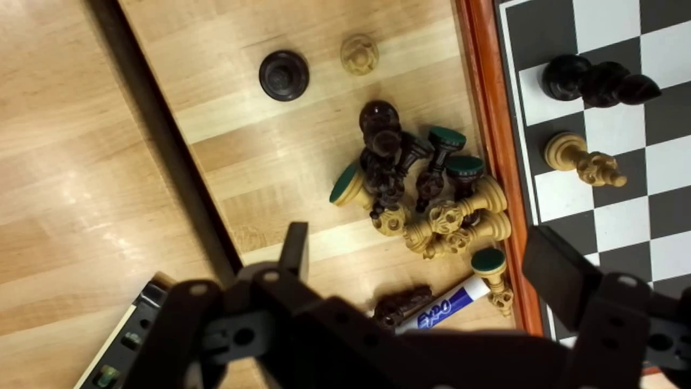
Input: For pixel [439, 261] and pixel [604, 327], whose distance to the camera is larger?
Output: pixel [439, 261]
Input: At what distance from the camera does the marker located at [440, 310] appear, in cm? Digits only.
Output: 34
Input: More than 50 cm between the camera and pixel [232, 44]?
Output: no
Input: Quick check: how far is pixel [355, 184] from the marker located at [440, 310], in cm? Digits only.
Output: 14
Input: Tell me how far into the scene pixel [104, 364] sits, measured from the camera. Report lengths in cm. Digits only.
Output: 37
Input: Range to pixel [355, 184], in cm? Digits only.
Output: 29
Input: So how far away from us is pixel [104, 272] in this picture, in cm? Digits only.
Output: 35
